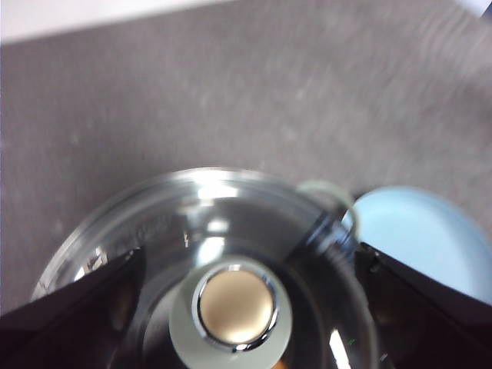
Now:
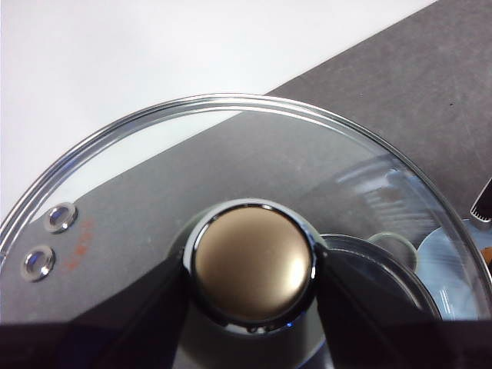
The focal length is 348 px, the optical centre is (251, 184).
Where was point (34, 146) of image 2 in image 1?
out of view
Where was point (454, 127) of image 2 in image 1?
[388, 86]
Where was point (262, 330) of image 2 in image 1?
moved
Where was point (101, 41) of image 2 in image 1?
out of view
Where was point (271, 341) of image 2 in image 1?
moved
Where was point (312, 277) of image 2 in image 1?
on the gripper
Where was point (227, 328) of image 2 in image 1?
moved
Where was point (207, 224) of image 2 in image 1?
moved
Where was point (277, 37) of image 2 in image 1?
out of view
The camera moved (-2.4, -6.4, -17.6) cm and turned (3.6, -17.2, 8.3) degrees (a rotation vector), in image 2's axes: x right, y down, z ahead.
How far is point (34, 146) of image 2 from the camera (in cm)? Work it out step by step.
In image 1: out of view, so can't triangulate
Depth by eye ≈ 66.5 cm
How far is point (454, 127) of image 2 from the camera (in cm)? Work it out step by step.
In image 1: (388, 86)
Lens distortion: small
With the camera's turn undone = (388, 86) rotated by (-3.6, 17.2, -8.3) degrees = (507, 64)
Disparity in y = 64 − 127 = -63 px
Pixels from centre = 64 − 184 = -120 px
Depth = (focal length × move down − pixels from centre × move ahead) / disparity = (348 × (-6.4) − (-120) × (-17.6)) / (-63) = (-2227.2 − 2112) / (-63) = -4339.2 / (-63) = 68.9 cm
